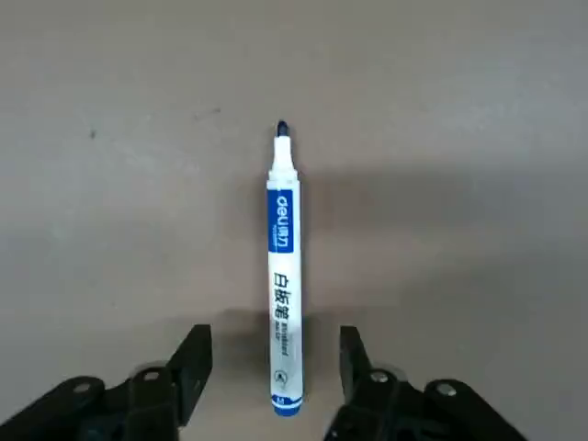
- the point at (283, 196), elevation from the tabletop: 16 millimetres
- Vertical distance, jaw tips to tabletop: 19 millimetres
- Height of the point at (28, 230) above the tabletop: 0 millimetres
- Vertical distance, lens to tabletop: 168 millimetres
